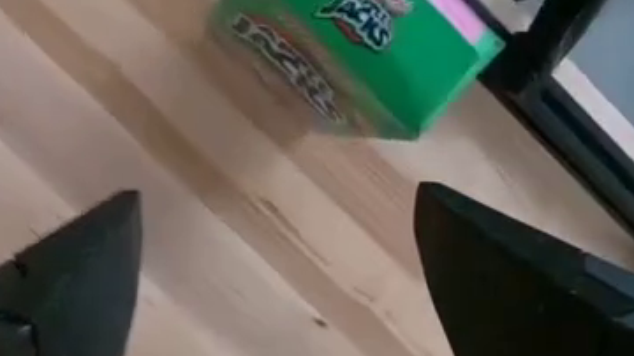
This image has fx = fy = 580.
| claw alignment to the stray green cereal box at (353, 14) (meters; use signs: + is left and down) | [-0.023, -0.025] |
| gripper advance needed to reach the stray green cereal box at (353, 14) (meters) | 0.062 |
